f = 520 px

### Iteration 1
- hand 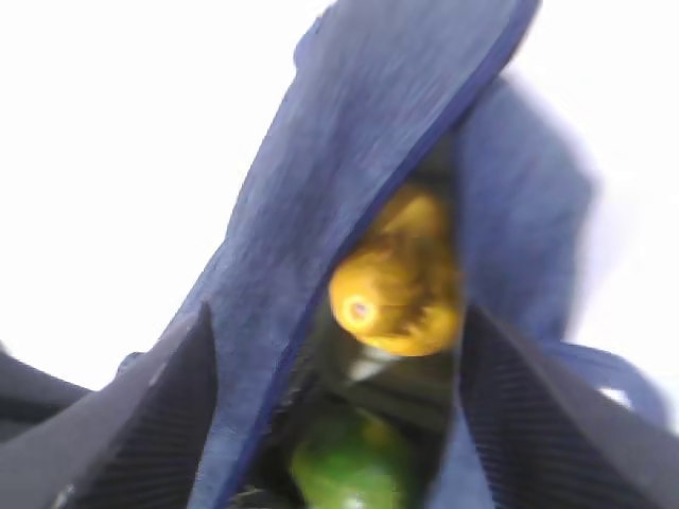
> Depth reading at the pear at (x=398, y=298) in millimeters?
177
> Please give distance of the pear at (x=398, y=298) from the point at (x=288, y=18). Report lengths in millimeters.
272
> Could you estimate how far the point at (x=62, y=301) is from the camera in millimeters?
431

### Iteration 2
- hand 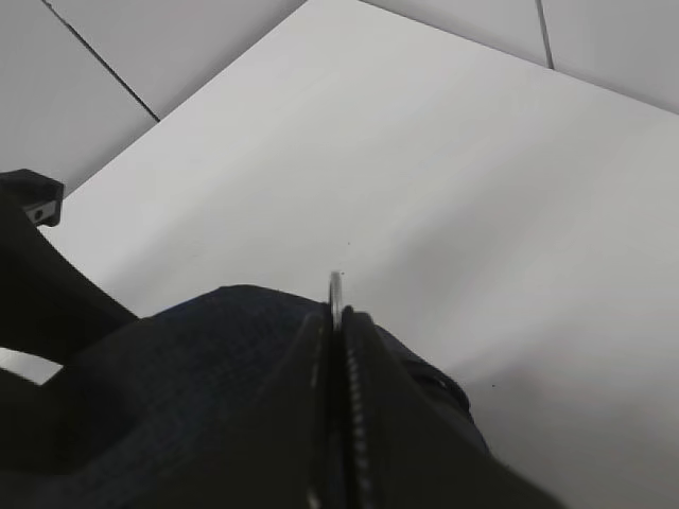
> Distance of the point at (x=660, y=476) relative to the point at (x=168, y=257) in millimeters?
408
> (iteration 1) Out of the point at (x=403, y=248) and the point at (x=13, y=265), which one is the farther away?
point at (x=13, y=265)
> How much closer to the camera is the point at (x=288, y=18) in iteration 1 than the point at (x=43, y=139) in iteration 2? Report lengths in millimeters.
221
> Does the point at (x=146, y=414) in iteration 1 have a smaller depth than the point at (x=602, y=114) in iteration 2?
Yes.
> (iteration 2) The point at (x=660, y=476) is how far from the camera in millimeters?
225
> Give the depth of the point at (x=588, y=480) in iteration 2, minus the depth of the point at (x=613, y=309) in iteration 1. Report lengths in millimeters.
-49
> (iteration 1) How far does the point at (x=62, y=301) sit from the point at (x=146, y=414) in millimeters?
404
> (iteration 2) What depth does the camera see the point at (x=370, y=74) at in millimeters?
518
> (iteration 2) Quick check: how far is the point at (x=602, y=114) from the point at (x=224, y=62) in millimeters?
478
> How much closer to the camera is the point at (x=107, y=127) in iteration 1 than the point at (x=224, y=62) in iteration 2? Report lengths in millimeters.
242
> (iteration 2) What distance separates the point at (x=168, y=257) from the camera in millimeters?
489
